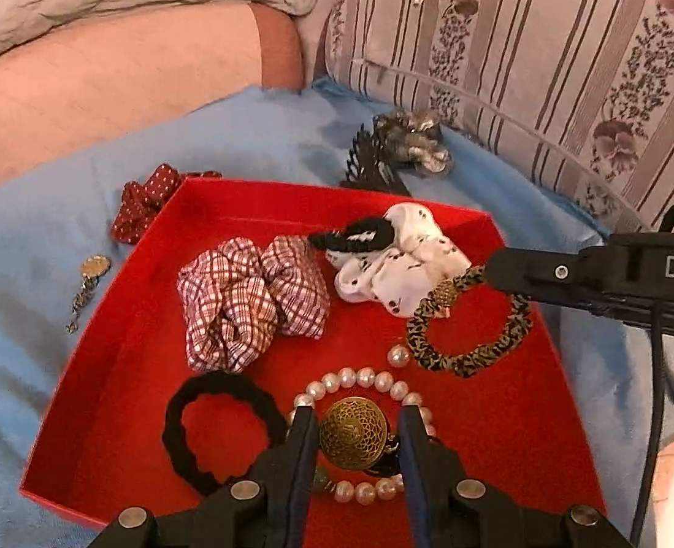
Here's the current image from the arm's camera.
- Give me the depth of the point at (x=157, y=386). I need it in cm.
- approximately 16.8 cm
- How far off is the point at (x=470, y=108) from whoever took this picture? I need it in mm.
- approximately 460 mm
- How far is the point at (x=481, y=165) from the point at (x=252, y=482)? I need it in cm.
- approximately 40.7 cm
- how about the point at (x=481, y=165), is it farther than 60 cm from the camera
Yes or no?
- no
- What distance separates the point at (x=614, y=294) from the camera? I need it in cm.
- approximately 8.6 cm
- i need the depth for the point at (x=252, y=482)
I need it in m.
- approximately 0.077 m
